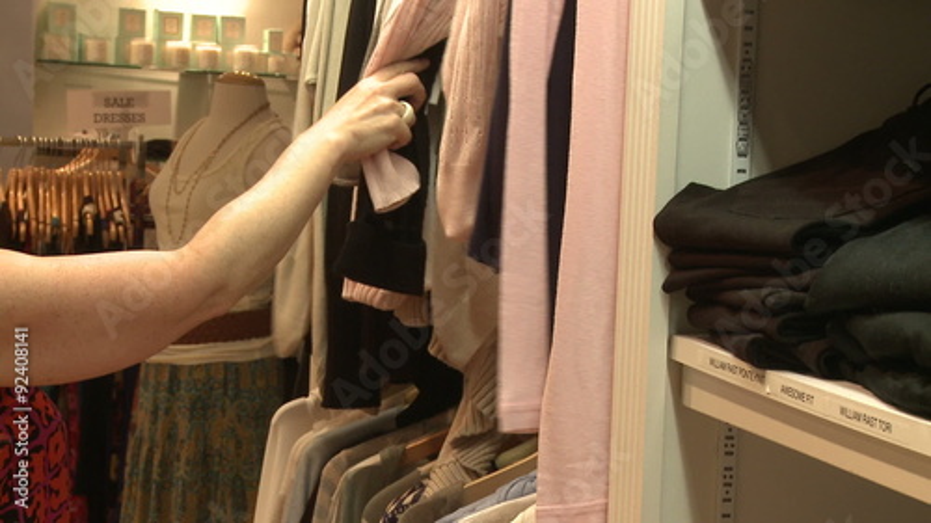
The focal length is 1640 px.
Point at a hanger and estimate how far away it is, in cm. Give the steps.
Location: (498, 479)
Edges: (462, 497), (535, 460)
Size in the image = sqrt((535 - 462)**2 + (497 - 460)**2) = 82 px
Actual size ~ 12.6 cm
Depth = focal length * actual size / size in the image = 1640 * 12.6 / 82 = 252.0 cm
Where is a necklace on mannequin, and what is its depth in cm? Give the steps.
Location: (196, 172)
Edges: (168, 235), (267, 103)
Size in the image = sqrt((267 - 168)**2 + (235 - 103)**2) = 165 px
Actual size ~ 35.5 cm
Depth = focal length * actual size / size in the image = 1640 * 35.5 / 165 = 352.8 cm
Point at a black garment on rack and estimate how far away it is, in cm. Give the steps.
Location: (365, 324)
Edges: (362, 0), (399, 425)
Size in the image = sqrt((399 - 362)**2 + (425 - 0)**2) = 427 px
Actual size ~ 72.3 cm
Depth = focal length * actual size / size in the image = 1640 * 72.3 / 427 = 277.7 cm
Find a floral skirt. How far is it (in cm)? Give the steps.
Location: (200, 440)
Edges: (146, 522), (248, 362)
Size in the image = sqrt((248 - 146)**2 + (522 - 362)**2) = 190 px
Actual size ~ 41.9 cm
Depth = focal length * actual size / size in the image = 1640 * 41.9 / 190 = 361.7 cm
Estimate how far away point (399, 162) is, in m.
2.37
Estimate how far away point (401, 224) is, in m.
2.45
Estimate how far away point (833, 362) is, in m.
1.72
